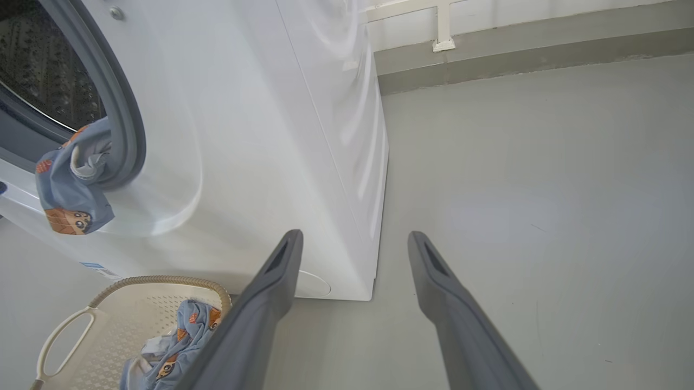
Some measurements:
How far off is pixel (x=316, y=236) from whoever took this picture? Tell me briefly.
The estimated depth of pixel (x=316, y=236) from the camera is 29.4cm.

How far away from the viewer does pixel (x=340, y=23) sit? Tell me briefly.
The range from the camera to pixel (x=340, y=23) is 31.8cm.

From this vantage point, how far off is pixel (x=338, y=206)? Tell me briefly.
From the lens, pixel (x=338, y=206) is about 29.2cm away.

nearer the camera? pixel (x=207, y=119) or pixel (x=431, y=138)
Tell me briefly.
The nearer to the camera, of pixel (x=207, y=119) and pixel (x=431, y=138), is pixel (x=207, y=119).

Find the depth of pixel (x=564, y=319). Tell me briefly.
The distance from the camera to pixel (x=564, y=319) is 34.6cm.

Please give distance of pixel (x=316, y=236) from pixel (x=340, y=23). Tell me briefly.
From pixel (x=316, y=236) to pixel (x=340, y=23) it is 25.6cm.

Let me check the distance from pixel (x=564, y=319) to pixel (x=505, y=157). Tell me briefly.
The distance of pixel (x=564, y=319) from pixel (x=505, y=157) is about 34.0cm.

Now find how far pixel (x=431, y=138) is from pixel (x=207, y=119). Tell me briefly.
Measured point to point, pixel (x=207, y=119) and pixel (x=431, y=138) are 59.1cm apart.

